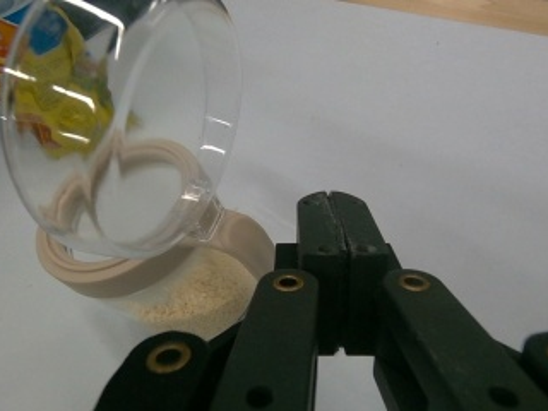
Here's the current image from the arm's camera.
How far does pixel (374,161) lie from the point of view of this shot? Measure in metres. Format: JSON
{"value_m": 0.265}
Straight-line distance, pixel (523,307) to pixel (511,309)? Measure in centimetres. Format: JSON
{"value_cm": 0.6}
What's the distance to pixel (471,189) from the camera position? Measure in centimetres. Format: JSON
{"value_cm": 22.9}
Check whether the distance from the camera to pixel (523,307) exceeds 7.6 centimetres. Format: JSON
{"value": true}
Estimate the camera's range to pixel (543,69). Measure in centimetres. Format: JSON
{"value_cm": 27.2}
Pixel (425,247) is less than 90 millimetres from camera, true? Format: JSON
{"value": false}
